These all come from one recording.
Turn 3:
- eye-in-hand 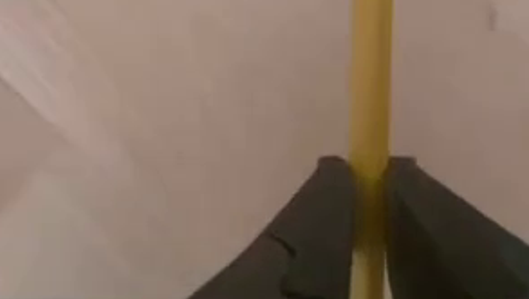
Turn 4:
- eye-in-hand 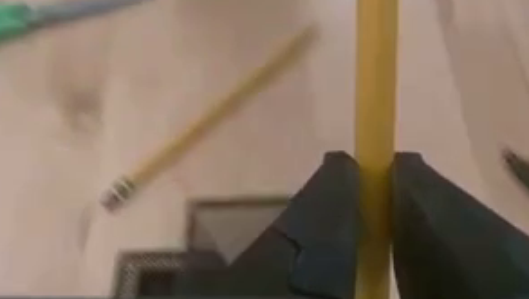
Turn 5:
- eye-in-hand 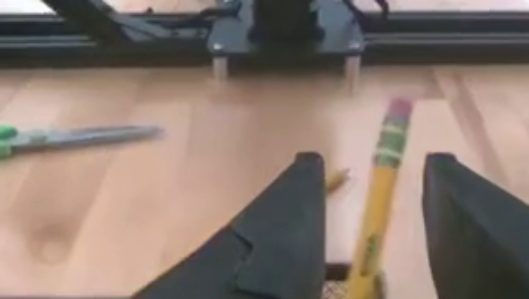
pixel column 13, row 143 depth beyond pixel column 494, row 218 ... 31.0 cm
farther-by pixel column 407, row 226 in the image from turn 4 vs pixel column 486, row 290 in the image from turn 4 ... 2.7 cm
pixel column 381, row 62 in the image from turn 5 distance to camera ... 48.4 cm
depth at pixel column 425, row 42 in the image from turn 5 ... 48.0 cm
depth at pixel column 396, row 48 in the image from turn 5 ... 48.0 cm
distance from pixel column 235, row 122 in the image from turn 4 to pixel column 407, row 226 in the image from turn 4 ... 29.9 cm
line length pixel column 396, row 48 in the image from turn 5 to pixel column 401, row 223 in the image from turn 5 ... 20.3 cm
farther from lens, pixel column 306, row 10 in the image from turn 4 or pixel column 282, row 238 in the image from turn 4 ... Pixel column 306, row 10 in the image from turn 4
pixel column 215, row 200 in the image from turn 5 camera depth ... 34.7 cm
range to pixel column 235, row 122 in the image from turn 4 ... 38.4 cm
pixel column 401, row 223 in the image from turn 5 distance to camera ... 32.4 cm
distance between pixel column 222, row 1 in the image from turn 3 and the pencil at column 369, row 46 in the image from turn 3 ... 5.8 cm
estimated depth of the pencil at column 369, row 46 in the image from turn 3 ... 9.2 cm
